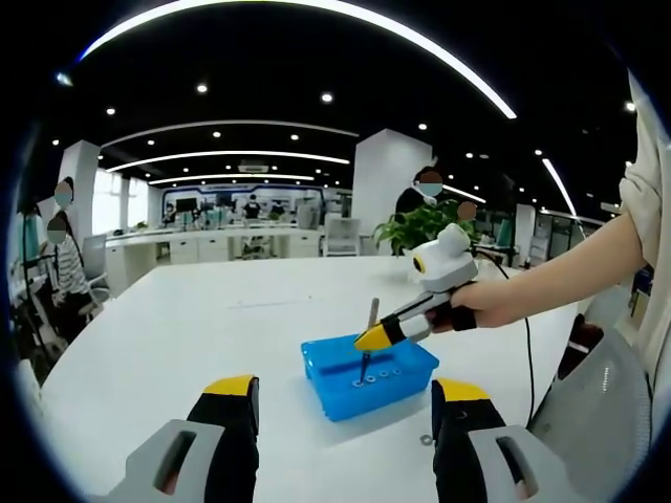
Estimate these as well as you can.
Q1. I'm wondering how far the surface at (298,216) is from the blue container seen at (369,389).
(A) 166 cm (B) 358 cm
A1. (B) 358 cm

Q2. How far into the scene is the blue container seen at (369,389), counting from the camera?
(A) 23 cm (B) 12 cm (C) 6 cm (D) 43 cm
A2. (A) 23 cm

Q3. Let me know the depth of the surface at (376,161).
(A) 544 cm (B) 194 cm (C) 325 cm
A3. (C) 325 cm

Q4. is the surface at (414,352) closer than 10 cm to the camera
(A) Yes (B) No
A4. (B) No

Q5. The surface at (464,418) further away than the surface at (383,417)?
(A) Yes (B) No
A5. (B) No

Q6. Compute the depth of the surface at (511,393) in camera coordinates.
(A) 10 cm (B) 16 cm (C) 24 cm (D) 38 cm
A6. (C) 24 cm

